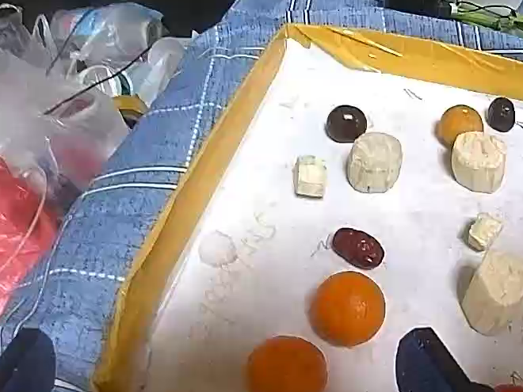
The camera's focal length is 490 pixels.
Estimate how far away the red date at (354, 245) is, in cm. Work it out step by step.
Physical size ≈ 3.0 cm
Endpoints: (336, 232), (380, 264)
Size in pixels = √((380 - 336)² + (264 - 232)²) = 54 px
Distance from the camera = focal length · physical size / size in pixels = 490 · 3.0 / 54 = 27.2 cm
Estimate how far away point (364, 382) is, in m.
0.213
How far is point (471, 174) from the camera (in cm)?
27.5
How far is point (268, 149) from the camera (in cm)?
32.9
